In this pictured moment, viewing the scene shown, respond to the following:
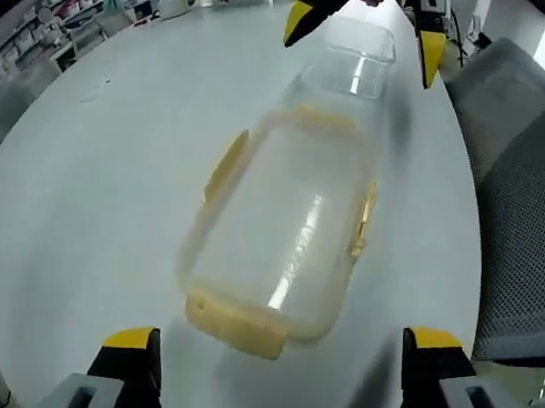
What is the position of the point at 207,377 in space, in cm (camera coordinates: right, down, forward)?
(-4.4, 10.8, 11.4)

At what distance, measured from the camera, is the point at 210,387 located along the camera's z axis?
11.1 cm

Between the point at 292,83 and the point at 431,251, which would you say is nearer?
the point at 431,251

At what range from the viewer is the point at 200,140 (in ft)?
0.711

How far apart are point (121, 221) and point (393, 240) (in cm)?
22.3

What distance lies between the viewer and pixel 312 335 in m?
0.127

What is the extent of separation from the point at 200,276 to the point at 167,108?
0.214 metres

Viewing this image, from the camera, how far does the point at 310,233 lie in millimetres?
162

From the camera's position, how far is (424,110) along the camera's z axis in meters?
0.242

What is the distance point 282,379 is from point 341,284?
73 mm

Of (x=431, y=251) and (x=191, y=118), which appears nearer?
(x=431, y=251)

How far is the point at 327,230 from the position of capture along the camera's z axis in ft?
0.535

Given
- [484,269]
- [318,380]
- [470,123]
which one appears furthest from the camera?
[470,123]

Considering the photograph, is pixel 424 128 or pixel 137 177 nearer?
pixel 137 177

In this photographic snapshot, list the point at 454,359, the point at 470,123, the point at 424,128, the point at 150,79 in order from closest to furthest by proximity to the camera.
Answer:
the point at 454,359, the point at 424,128, the point at 470,123, the point at 150,79

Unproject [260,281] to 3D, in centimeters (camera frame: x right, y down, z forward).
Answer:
(-0.8, 5.0, 14.7)

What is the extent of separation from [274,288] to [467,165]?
245 millimetres

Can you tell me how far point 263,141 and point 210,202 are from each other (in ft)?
0.246

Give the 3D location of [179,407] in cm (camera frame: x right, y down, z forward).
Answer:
(-6.6, 13.1, 10.2)

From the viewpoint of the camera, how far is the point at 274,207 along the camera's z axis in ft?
0.571

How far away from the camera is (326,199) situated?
0.176 meters

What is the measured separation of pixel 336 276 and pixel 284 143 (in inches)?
4.87

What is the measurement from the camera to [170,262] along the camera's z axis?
156 mm
